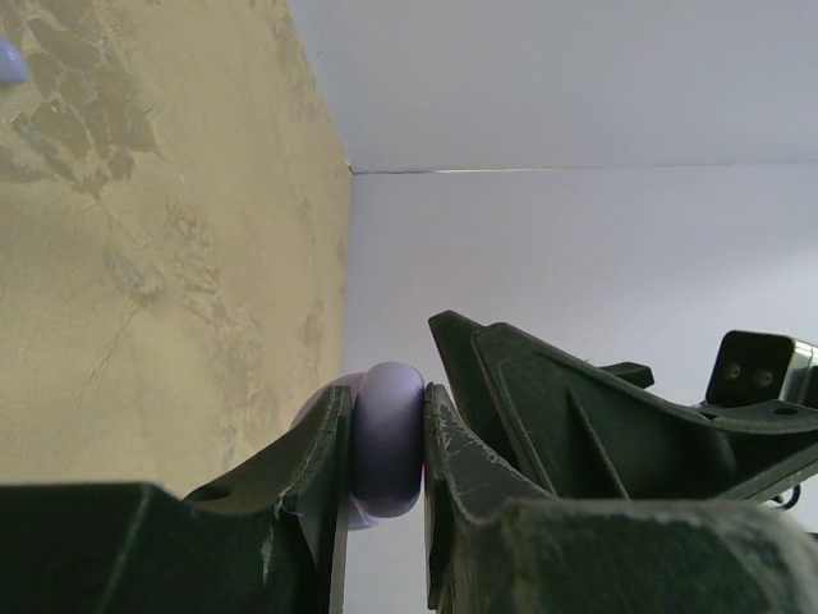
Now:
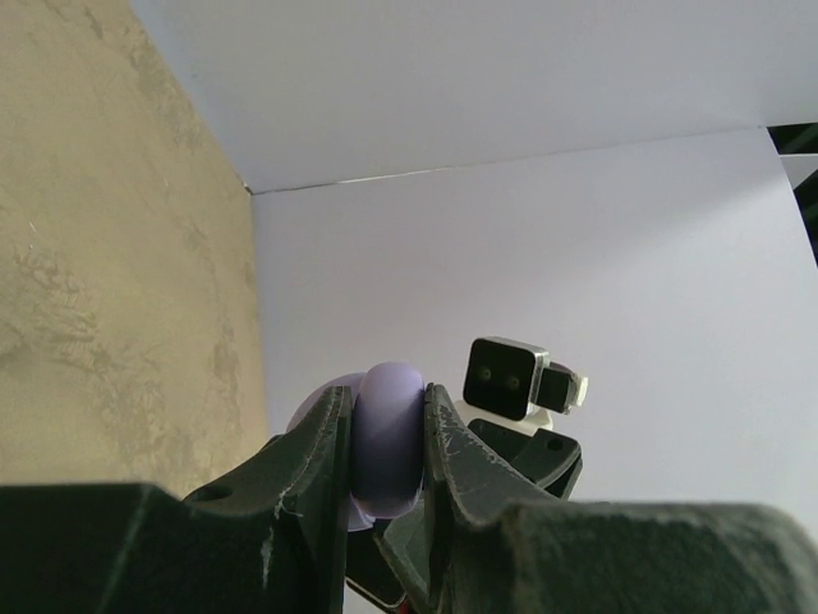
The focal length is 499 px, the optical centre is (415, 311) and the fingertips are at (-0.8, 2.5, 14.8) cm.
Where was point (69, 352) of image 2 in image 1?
[196, 301]
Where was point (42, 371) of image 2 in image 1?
[174, 316]
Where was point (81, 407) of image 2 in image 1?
[199, 355]
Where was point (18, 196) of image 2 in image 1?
[175, 148]
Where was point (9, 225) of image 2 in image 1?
[165, 175]
